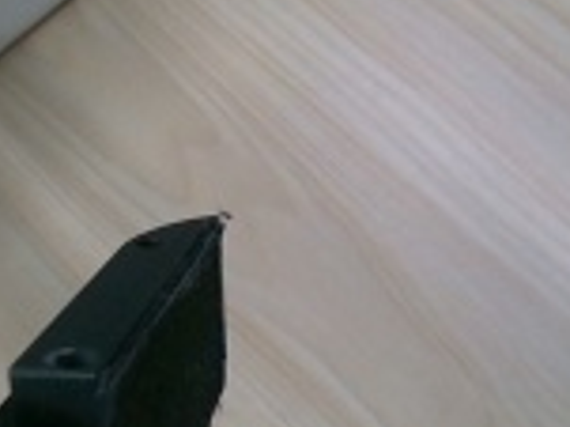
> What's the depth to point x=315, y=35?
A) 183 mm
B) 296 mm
B
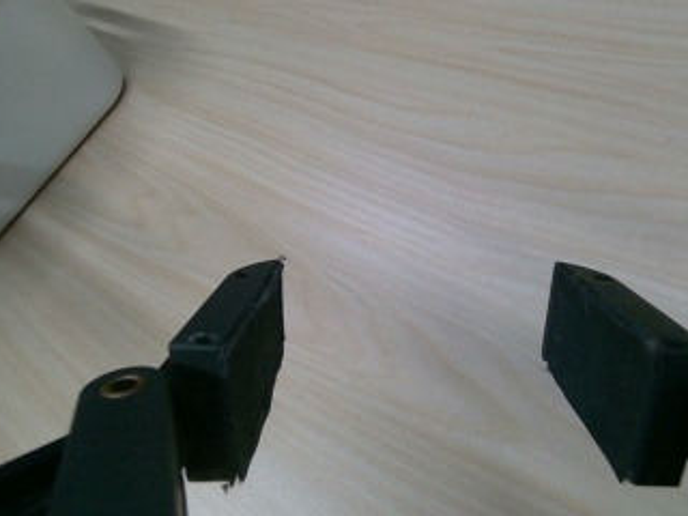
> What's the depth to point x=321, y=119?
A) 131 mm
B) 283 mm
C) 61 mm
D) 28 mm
B
